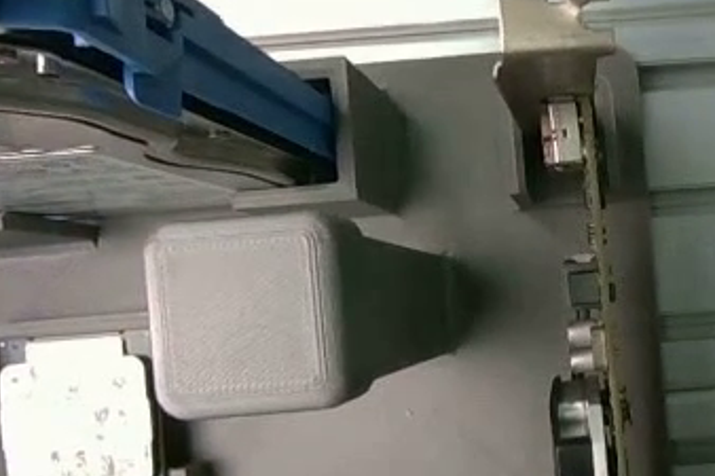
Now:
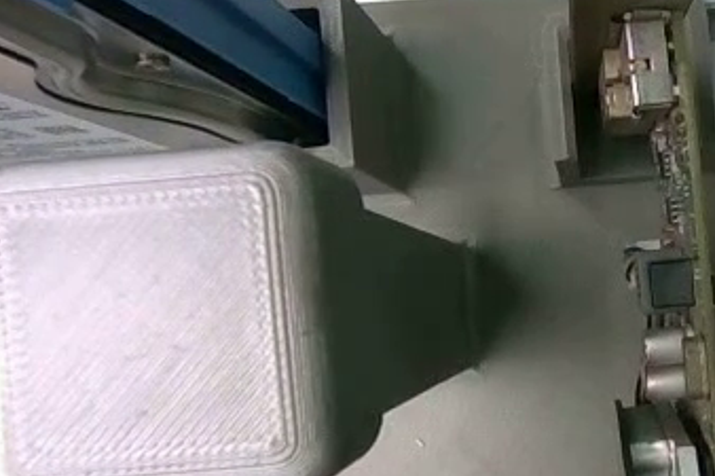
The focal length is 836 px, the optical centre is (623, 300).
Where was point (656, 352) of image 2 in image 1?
[575, 337]
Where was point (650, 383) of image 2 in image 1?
[573, 361]
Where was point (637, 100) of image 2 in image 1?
[558, 158]
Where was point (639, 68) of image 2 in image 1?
[559, 136]
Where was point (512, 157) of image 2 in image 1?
[482, 185]
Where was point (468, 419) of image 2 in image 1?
[446, 393]
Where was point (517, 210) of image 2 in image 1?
[486, 227]
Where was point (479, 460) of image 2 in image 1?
[455, 426]
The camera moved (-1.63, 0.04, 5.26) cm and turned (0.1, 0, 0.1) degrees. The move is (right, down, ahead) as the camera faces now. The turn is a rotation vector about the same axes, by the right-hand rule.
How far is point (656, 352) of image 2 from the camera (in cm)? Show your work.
In image 1: (575, 337)
Lens distortion: small
Without the rotation = (575, 337) rotated by (-0.1, 0, -0.1) degrees = (575, 339)
Parallax in x = 575 - 656 = -81 px
Pixels from centre = 575 - 623 = -48 px
Depth = (focal length * move right - pixels from centre * move ahead) / parallax = (836 * (-1.63) - (-48) * 5.26) / (-81) = (-1362.68 - (-252.48)) / (-81) = -1110.2 / (-81) = 13.7 cm
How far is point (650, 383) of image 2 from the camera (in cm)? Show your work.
In image 1: (573, 361)
Lens distortion: small
Without the rotation = (573, 361) rotated by (-0.1, 0, -0.1) degrees = (573, 363)
Parallax in x = 573 - 650 = -77 px
Pixels from centre = 573 - 623 = -50 px
Depth = (focal length * move right - pixels from centre * move ahead) / parallax = (836 * (-1.63) - (-50) * 5.26) / (-77) = (-1362.68 - (-263)) / (-77) = -1099.68 / (-77) = 14.3 cm
